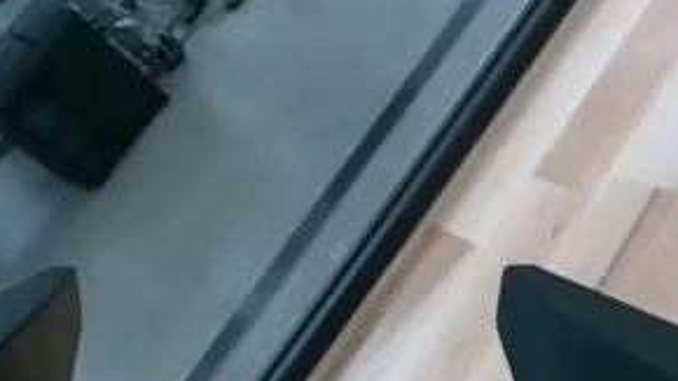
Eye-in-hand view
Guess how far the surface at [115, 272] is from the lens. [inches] 95.5 inches
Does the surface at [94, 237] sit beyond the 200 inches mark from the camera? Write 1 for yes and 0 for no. 0
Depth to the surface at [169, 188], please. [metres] 2.553 metres
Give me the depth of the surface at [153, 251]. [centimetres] 237.9 centimetres
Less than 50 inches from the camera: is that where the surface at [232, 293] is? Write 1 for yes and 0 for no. 0
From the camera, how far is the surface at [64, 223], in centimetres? 282.1 centimetres
